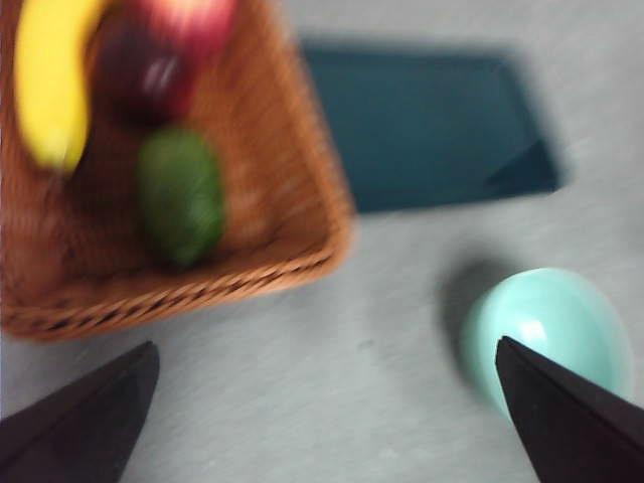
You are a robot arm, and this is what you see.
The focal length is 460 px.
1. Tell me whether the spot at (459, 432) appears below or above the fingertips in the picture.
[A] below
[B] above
A
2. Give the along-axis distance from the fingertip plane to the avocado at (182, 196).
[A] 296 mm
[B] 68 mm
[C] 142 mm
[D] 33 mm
C
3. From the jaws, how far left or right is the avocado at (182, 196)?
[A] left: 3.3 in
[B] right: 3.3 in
A
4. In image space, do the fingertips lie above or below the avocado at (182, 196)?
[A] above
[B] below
B
